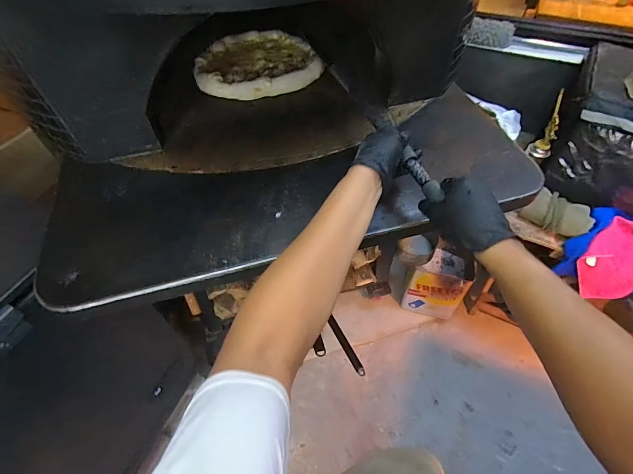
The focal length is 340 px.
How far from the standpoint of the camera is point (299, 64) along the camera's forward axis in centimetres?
80.7

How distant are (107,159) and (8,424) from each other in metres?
0.575

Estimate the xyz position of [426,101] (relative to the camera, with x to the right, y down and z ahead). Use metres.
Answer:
(0.233, -0.289, 0.727)

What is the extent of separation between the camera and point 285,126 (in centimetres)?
67.3

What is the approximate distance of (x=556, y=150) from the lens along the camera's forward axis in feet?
3.446

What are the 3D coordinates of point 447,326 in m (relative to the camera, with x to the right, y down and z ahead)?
(0.629, 0.429, 1.640)

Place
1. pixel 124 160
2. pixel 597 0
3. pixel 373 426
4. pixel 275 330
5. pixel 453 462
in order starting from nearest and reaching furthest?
pixel 275 330, pixel 124 160, pixel 453 462, pixel 373 426, pixel 597 0

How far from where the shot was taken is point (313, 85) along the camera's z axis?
0.764m

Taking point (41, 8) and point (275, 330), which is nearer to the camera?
point (275, 330)

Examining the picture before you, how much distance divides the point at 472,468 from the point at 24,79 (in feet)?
5.370

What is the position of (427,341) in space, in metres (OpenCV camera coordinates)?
(0.482, 0.456, 1.490)

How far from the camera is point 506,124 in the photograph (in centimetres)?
120.7

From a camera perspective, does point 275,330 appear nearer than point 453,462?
Yes

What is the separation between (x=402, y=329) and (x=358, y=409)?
39.9 cm

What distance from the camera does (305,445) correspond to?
1.313 meters

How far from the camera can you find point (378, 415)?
4.590ft

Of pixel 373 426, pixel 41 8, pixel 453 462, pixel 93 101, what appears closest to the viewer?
pixel 41 8

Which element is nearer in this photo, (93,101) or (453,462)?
(93,101)

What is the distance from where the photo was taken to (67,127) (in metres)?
0.574

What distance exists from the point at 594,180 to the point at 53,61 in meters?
1.344

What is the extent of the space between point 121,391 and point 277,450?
871 mm

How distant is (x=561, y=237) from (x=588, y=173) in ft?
0.679

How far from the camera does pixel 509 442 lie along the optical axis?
132.6 centimetres
